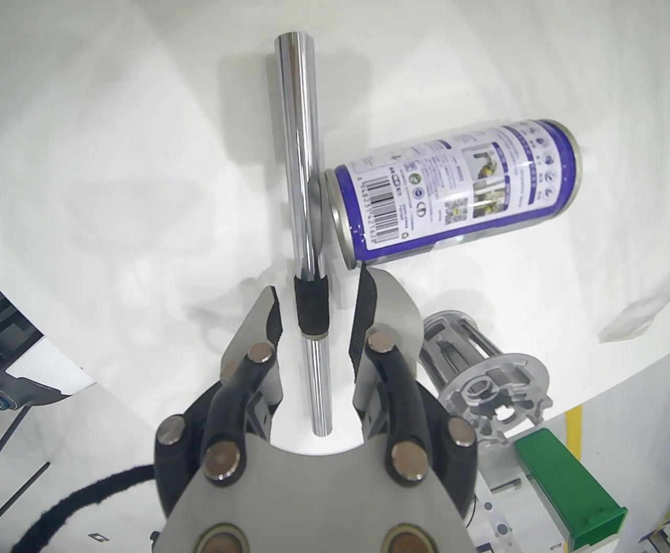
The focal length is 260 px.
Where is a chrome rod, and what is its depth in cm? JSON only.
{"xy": [298, 157], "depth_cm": 11.0}
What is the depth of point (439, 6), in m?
0.102
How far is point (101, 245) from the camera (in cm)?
13.6
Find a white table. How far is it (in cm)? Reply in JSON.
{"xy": [130, 157], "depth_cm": 12.0}
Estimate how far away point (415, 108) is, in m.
0.118
